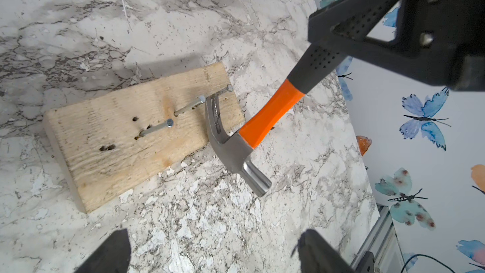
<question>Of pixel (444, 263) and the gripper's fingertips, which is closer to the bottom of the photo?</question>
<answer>pixel (444, 263)</answer>
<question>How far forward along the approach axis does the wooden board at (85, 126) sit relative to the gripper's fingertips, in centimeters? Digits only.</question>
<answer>9.4</answer>
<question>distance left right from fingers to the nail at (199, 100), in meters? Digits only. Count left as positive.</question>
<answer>0.012</answer>
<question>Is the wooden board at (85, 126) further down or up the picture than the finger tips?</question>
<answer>up</answer>
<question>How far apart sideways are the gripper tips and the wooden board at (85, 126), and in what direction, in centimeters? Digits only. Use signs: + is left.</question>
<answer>10.0</answer>
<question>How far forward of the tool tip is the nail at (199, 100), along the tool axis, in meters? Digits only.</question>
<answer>0.167</answer>
